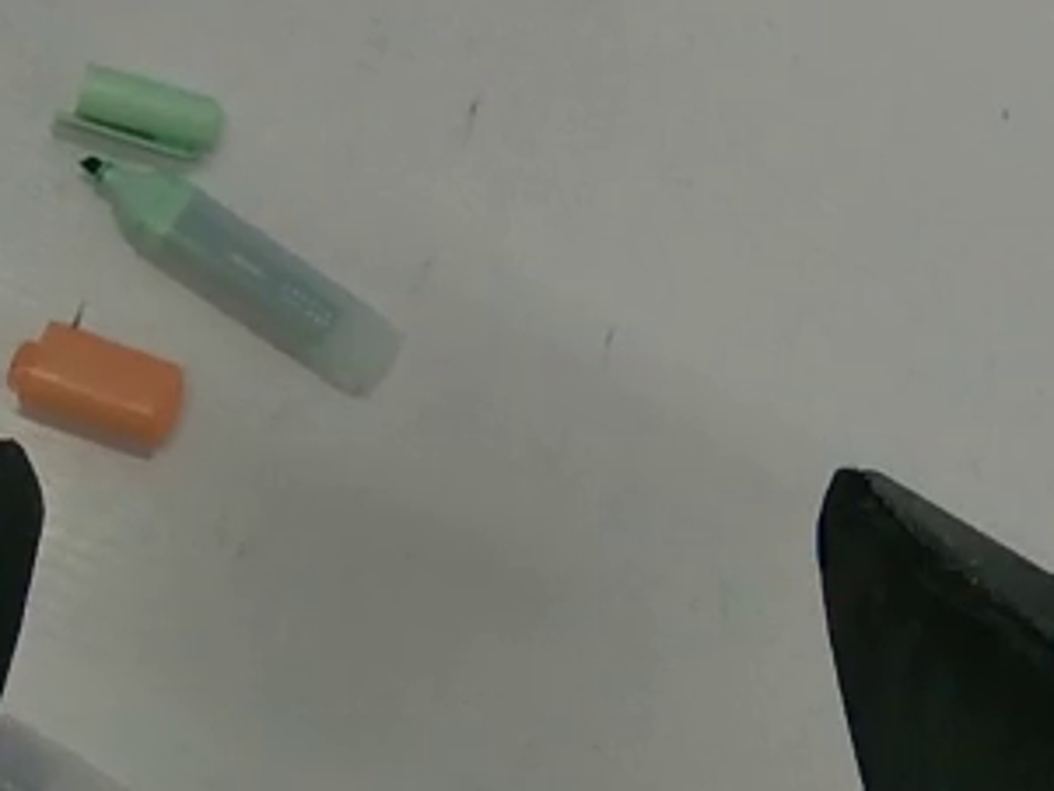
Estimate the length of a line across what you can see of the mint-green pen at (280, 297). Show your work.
Physical span ≈ 10.2 cm
Endpoints: (93, 169), (385, 369)
Apparent span = √((385 - 93)² + (369 - 169)²) = 354 px
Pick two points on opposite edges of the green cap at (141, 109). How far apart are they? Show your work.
Physical span ≈ 3.9 cm
Endpoints: (83, 90), (219, 135)
Apparent span = √((219 - 83)² + (135 - 90)²) = 143 px
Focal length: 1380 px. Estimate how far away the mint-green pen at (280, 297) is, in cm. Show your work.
Distance = focal length · physical span / apparent span = 1380 · 10.2 / 354 = 39.8 cm
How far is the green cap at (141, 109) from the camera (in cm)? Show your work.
Distance = focal length · physical span / apparent span = 1380 · 3.9 / 143 = 37.6 cm
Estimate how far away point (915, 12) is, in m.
0.53
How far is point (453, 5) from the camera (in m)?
0.46
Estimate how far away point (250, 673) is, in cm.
37.8
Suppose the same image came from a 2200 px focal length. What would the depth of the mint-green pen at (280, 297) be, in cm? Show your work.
Distance = focal length · physical span / apparent span = 2200 · 10.2 / 354 = 63.4 cm
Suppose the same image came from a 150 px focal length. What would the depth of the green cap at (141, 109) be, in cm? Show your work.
Distance = focal length · physical span / apparent span = 150 · 3.9 / 143 = 4.1 cm
